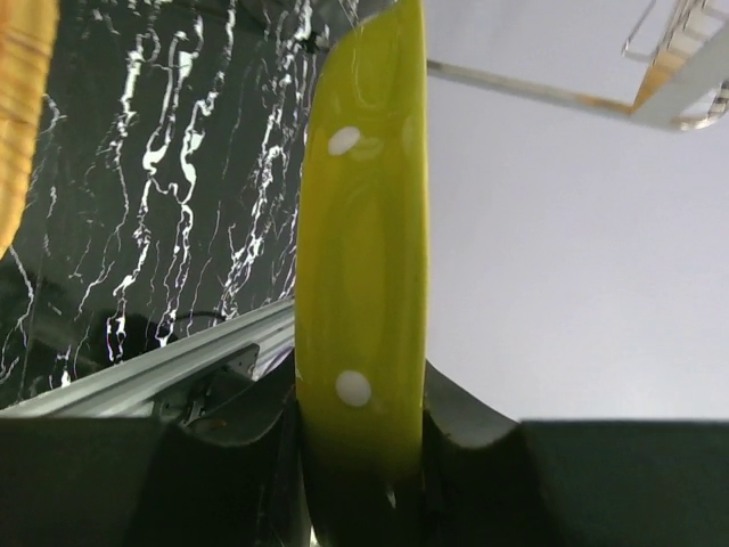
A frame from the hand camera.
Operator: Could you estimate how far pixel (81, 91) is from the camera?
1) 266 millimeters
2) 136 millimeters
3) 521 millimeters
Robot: 1)
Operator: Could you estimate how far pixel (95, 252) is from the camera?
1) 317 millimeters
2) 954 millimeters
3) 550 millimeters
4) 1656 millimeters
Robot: 1)
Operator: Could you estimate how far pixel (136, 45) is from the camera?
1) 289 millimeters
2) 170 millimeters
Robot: 1)
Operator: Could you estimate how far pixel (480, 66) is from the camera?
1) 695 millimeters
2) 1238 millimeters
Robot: 1)
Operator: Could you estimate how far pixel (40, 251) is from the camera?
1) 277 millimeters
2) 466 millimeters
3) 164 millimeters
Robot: 1)
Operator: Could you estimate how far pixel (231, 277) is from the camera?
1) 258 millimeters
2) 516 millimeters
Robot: 2)
